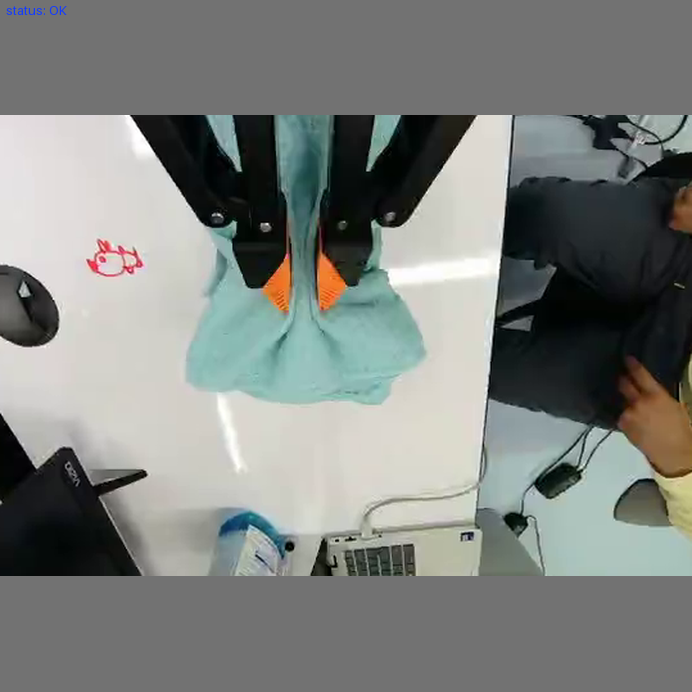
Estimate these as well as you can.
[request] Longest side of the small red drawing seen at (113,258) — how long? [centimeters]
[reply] The longest side of the small red drawing seen at (113,258) is approximately 4.7 cm.
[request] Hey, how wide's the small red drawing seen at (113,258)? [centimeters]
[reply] The estimated width of the small red drawing seen at (113,258) is 3.3 cm.
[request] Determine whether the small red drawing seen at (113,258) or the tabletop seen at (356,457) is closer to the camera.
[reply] The nearer to the camera, of the small red drawing seen at (113,258) and the tabletop seen at (356,457), is the small red drawing.
